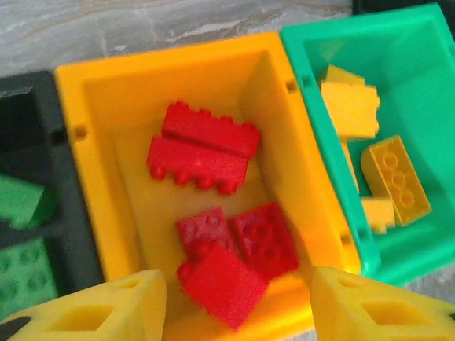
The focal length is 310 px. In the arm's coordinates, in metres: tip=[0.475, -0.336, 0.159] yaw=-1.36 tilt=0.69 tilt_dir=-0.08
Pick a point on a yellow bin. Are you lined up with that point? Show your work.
Yellow bin: at (174, 55)
Going straight down, the gripper lands at: (204, 264)
Error right in the picture ≈ -0.021 m
Error up in the picture ≈ 0.108 m
Picture right, in the arm's axes = (cos(yaw), sin(yaw)) = (cos(-1.36), sin(-1.36)) = (0.209, -0.978)
Picture up, in the arm's axes = (-sin(yaw), cos(yaw)) = (0.978, 0.209)
Move = error right × picture right + error up × picture up = -0.021 × (0.209, -0.978) + 0.108 × (0.978, 0.209) = (0.101, 0.043) m
New position = tip + move = (0.475, -0.336) + (0.101, 0.043) = (0.576, -0.293) m
Distance to move = √(0.101² + 0.043²) = 0.110 m
Lined up (within 0.02 m)? 0.110 ≥ 0.02, so no
